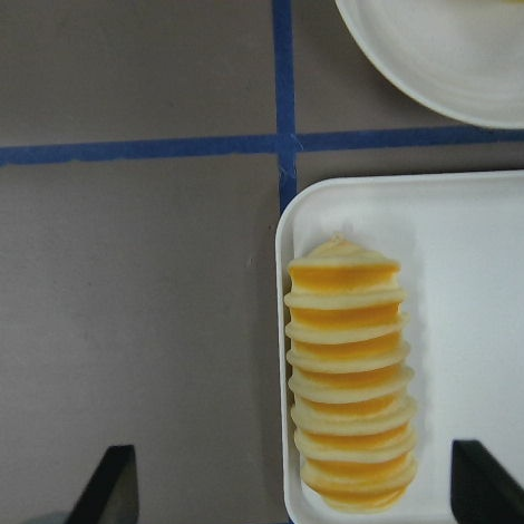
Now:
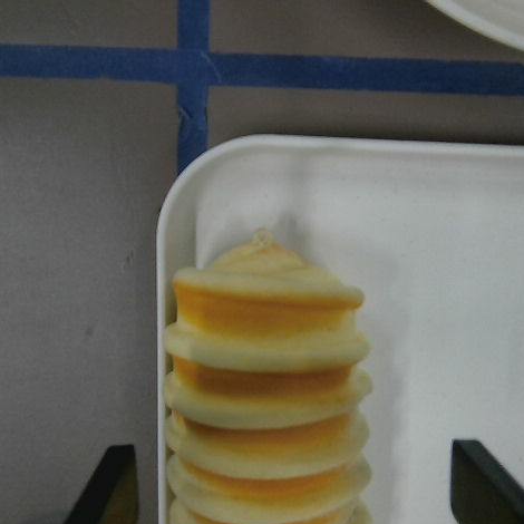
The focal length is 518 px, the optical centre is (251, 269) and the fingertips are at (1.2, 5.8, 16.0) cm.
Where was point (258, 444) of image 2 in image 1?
[351, 352]
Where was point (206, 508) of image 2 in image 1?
[323, 397]
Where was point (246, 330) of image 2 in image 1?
[340, 287]
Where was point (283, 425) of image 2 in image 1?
[365, 339]
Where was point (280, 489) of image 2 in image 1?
[366, 378]
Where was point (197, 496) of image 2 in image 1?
[316, 391]
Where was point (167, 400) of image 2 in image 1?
[293, 336]
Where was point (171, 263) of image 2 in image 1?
[283, 257]
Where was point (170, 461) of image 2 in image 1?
[291, 378]
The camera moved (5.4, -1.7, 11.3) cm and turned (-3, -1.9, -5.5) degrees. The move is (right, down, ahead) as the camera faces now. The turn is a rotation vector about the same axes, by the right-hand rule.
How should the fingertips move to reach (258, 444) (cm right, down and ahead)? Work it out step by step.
Same point in image 1: (351, 352)
Lens distortion: small
Corrected for the turn = (351, 352) rotated by (3, 1.9, 5.5) degrees = (361, 335)
Disparity in y = 335 − 444 = -109 px
Pixels from centre = 335 − 269 = 66 px
Depth = (focal length × move down − pixels from centre × move ahead) / disparity = (518 × (-1.7) − 66 × 11.3) / (-109) = (-880.6 − 745.8) / (-109) = -1626.4 / (-109) = 14.9 cm
Right of the camera = (x − centre x) × depth / focal length = (258 − 251) × 14.9 / 518 = 0.2 cm
Down from the camera = (y − centre y) × depth / focal length = (444 − 269) × 14.9 / 518 = 5.0 cm
From the fingertips = (right, down, depth) − fingertips = (0.2, 5.0, 14.9) − (1.2, 5.8, 16.0) = (-1.0, -0.8, -1.1) cm
Between the fingers? yes
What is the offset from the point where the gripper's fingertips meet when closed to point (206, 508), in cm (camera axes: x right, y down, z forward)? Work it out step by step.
Same point in image 1: (323, 397)
Lens distortion: small
Corrected for the turn = (323, 397) rotated by (3, 1.9, 5.5) degrees = (328, 376)
Disparity in y = 376 − 508 = -132 px
Pixels from centre = 376 − 269 = 107 px
Depth = (focal length × move down − pixels from centre × move ahead) / disparity = (518 × (-1.7) − 107 × 11.3) / (-132) = (-880.6 − 1209.1) / (-132) = -2089.7 / (-132) = 15.8 cm
Right of the camera = (x − centre x) × depth / focal length = (206 − 251) × 15.8 / 518 = -1.4 cm
Down from the camera = (y − centre y) × depth / focal length = (508 − 269) × 15.8 / 518 = 7.3 cm
From the fingertips = (right, down, depth) − fingertips = (-1.4, 7.3, 15.8) − (1.2, 5.8, 16.0) = (-2.6, 1.5, -0.2) cm
Between the fingers? maybe
